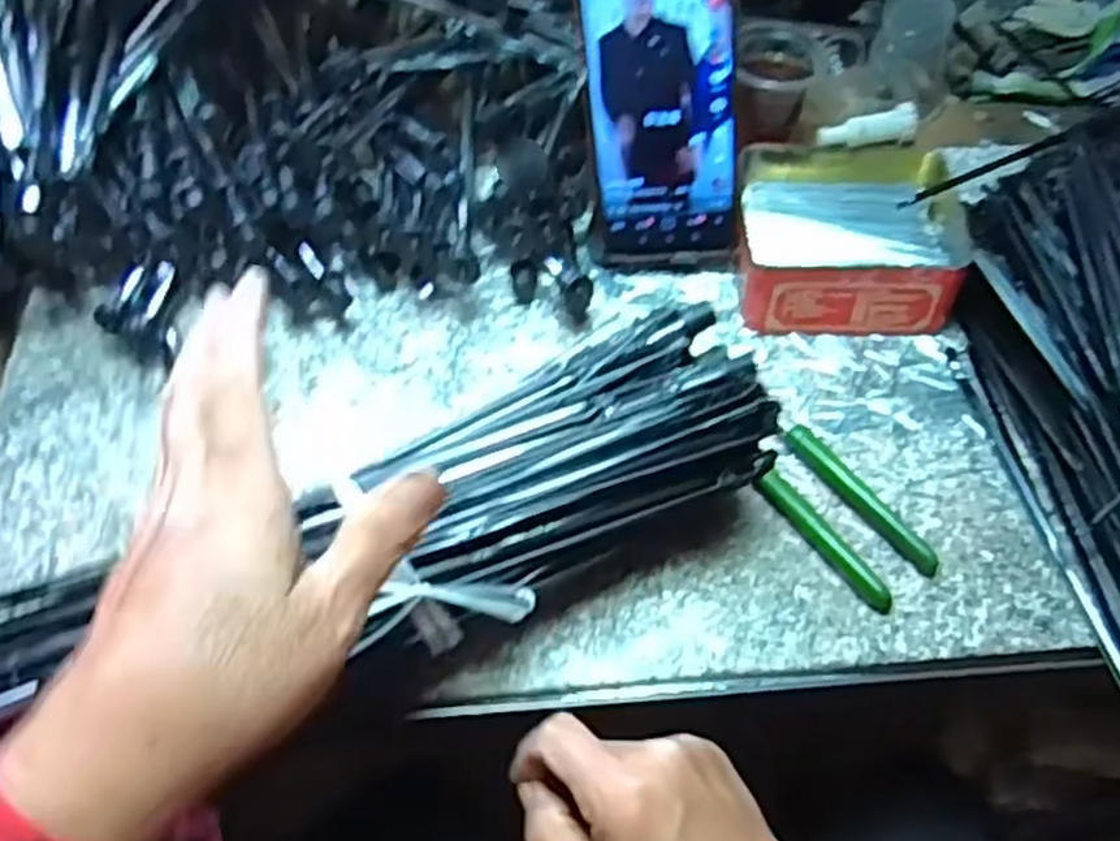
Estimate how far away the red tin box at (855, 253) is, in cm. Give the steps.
Opposite edges: (739, 241), (970, 241)
Real size: about 13.2 cm
Size in the image = 970 - 739 = 231 px
Focal length: about 880 px
Depth = focal length * real size / size in the image = 880 * 13.2 / 231 = 50.3 cm
